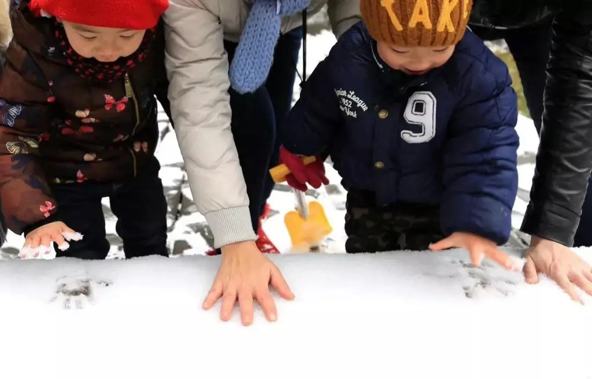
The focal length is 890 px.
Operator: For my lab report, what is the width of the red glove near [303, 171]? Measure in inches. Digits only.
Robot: 2.8
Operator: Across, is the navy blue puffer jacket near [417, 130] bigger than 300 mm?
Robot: Yes.
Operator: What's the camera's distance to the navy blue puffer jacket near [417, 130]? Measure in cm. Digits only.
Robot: 142.0
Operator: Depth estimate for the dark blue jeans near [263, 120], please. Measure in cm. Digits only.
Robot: 165.7
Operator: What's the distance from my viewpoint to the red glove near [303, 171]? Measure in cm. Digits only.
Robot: 159.9
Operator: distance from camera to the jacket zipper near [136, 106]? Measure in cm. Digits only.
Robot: 147.9
